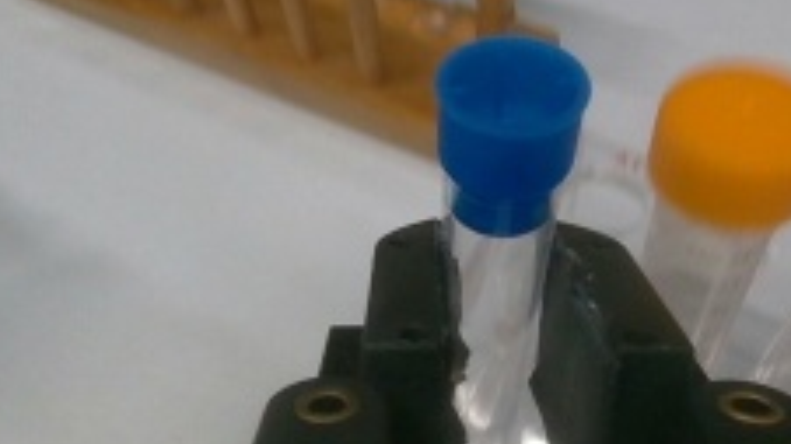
[request] Is the blue cap at column 512, row 134 too wide to be grasped by fingers that can open only to 0.03 meters? Answer in JSON.
[reply] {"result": false}
[request] When the orange-capped tube is moved to the blue cap at column 512, row 134, does it go right or left in the photo? Answer in JSON.
[reply] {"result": "left"}
